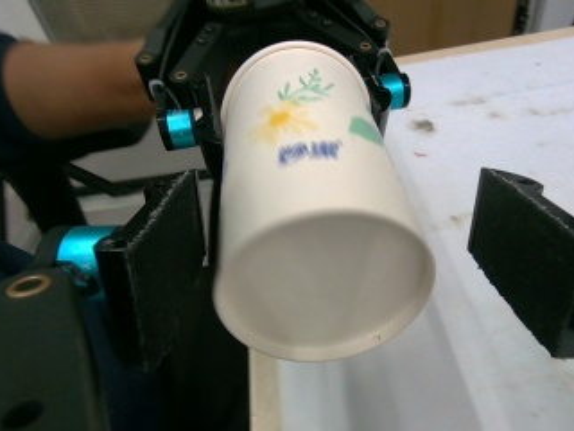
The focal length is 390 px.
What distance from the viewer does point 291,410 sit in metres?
0.200

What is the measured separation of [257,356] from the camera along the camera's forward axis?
0.227 metres

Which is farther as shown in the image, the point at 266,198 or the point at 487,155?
the point at 487,155

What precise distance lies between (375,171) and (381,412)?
0.500 feet

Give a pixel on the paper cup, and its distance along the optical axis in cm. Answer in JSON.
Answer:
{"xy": [321, 223], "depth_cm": 7.5}

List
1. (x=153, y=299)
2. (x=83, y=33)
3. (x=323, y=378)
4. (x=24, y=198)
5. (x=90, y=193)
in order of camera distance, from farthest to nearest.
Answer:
(x=83, y=33) > (x=90, y=193) > (x=24, y=198) > (x=323, y=378) > (x=153, y=299)

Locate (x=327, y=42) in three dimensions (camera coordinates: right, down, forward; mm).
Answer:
(18, -78, 174)

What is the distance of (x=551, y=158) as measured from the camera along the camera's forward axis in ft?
1.049

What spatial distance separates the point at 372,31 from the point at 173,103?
95mm

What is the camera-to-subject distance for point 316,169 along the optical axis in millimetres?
80

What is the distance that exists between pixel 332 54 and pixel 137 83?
0.760ft

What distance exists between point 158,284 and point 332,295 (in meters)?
0.036

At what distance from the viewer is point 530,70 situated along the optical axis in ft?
1.496

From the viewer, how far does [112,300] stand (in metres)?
0.072

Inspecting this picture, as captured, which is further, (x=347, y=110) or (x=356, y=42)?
(x=356, y=42)

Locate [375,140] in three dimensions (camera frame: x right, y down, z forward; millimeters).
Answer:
(23, -19, 98)

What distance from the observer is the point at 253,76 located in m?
0.134

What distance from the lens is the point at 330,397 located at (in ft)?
0.658
